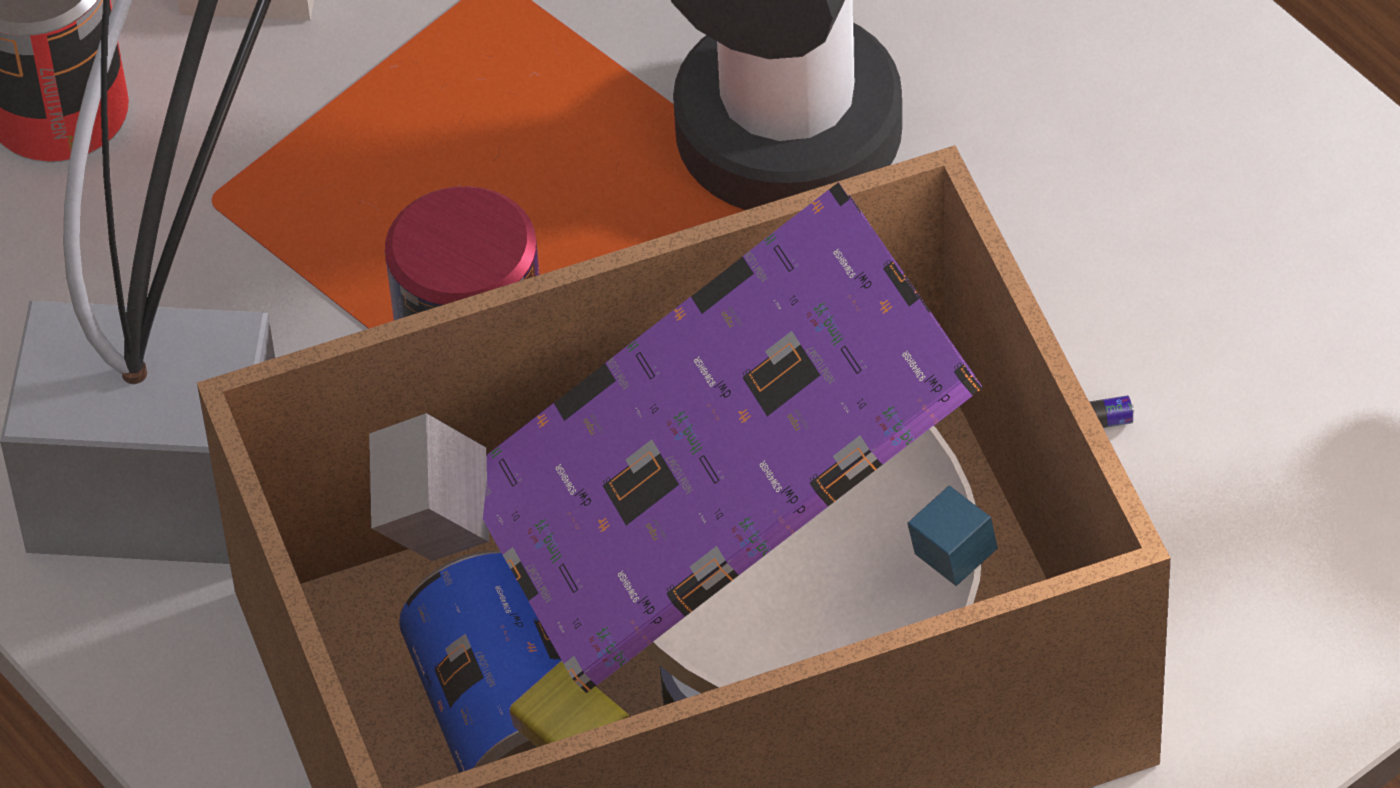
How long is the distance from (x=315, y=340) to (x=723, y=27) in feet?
0.868

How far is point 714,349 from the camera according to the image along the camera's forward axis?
256.2cm

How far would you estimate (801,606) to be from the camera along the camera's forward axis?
8.693 feet

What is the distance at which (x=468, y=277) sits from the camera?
269.7 centimetres

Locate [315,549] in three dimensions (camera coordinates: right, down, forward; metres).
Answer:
(-0.187, 0.076, 2.705)

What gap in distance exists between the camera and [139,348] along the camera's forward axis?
2675 millimetres

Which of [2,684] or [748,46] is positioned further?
[2,684]

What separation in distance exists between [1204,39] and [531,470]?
1.733ft

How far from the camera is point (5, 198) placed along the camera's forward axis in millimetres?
2881

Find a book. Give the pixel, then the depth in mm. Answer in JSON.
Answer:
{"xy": [718, 435], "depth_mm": 2529}

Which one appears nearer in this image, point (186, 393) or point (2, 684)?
point (186, 393)

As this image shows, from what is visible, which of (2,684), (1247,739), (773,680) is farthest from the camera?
(2,684)

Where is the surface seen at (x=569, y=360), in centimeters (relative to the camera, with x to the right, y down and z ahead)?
(-6.2, -1.6, 266.2)

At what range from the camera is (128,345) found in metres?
2.671

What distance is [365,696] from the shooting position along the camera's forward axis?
268.1 cm

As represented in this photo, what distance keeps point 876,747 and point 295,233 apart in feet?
1.617

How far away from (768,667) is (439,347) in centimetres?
21.7

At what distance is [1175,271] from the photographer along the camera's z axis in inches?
111.17
